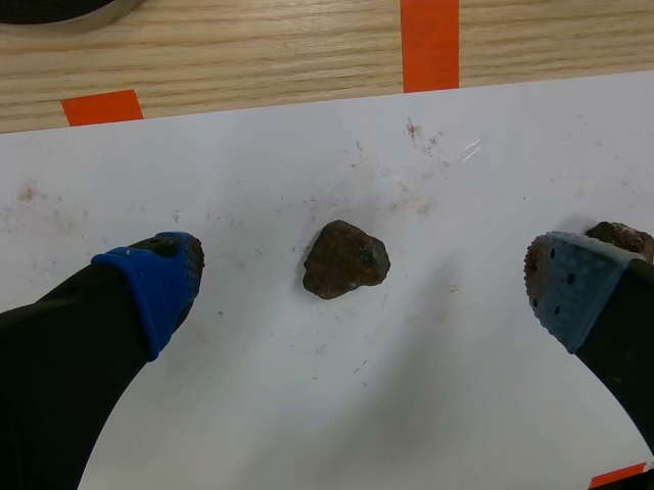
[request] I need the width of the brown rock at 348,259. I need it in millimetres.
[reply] about 25 millimetres
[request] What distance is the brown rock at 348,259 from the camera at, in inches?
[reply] about 4.9 inches
